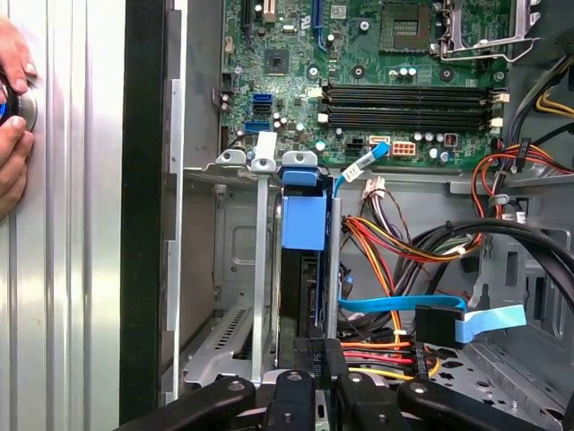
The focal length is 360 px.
Tell me if the disk at column 302, row 215 is nearer to the camera than 30 cm. (yes/no)
Answer: Yes
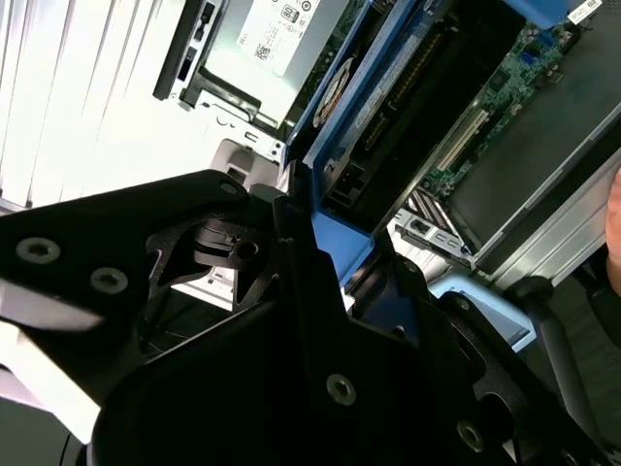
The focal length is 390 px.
Tell me if the point at column 219, row 134 is nearer to the camera than 40 cm. (yes/no)
Answer: No
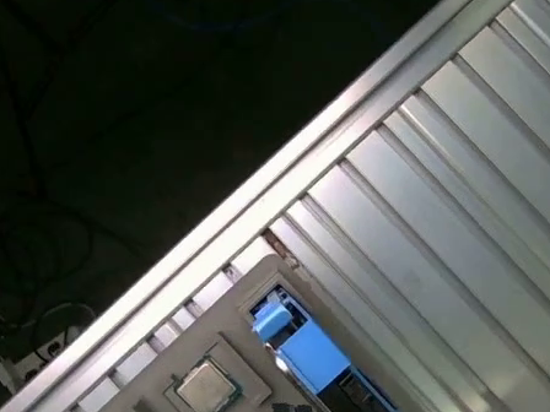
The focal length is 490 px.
Tell me if the processor chip at column 205, row 389 is nearer to the camera than 60 cm. (yes/no)
Answer: Yes
